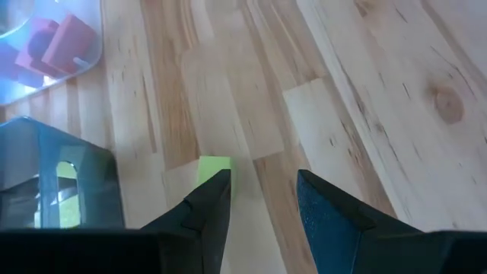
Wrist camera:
**How far to the side of the end effector does the green block at 211,164 lie, in cm? A rough figure will do.**
left: 4cm

**Looking at the image, how far left or right of the fingertips is the red block at 74,35, in cm? A rough figure will do.**
left: 20cm

**Along the approach vector, what's the offset from the TCP to the grey bin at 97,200, in cm? A rough figure will do.**
8cm

**Left or right: where is the grey bin relative to the jaws?**
left

